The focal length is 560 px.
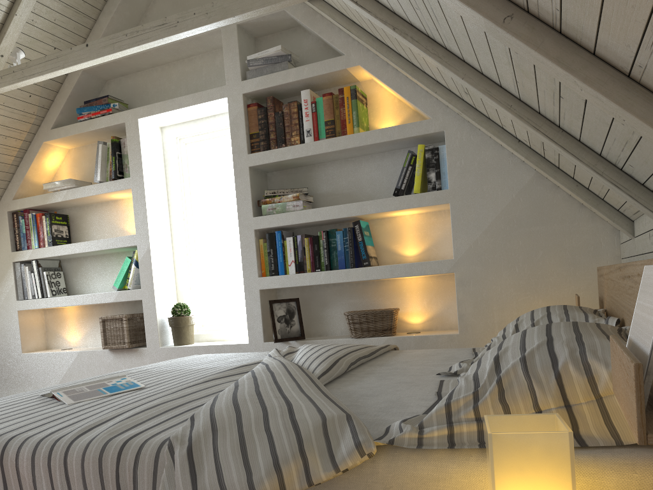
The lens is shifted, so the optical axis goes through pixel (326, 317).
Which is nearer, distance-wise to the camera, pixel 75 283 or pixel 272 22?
pixel 272 22

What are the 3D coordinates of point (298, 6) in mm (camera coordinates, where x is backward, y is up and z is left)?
(-2804, 1555, 139)

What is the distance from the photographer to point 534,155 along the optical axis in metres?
1.99

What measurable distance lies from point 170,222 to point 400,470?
2897 millimetres

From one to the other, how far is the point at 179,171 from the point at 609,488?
3.21m

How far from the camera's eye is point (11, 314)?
147 inches

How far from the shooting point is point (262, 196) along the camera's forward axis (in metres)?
3.10

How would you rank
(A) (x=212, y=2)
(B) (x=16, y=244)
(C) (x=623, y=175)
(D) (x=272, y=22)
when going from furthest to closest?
(B) (x=16, y=244) > (D) (x=272, y=22) > (A) (x=212, y=2) > (C) (x=623, y=175)

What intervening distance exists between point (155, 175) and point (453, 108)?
1942mm

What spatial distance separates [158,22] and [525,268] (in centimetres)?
196

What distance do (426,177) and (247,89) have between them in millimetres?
1057

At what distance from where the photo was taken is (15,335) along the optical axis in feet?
12.2

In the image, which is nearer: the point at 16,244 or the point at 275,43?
the point at 275,43

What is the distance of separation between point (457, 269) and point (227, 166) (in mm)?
1631

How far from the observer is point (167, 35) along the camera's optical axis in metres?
2.48

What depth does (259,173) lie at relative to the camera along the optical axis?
3.08 metres

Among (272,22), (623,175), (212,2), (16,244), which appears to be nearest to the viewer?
(623,175)

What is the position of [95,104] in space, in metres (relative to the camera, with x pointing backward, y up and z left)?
(-3.34, 1.27, 1.38)

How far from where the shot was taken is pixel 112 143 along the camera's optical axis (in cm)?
328

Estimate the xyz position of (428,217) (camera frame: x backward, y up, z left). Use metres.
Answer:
(-2.84, 0.51, -0.51)

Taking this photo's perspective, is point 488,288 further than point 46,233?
No

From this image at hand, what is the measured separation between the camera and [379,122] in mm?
2898

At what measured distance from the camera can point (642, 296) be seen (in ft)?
2.30
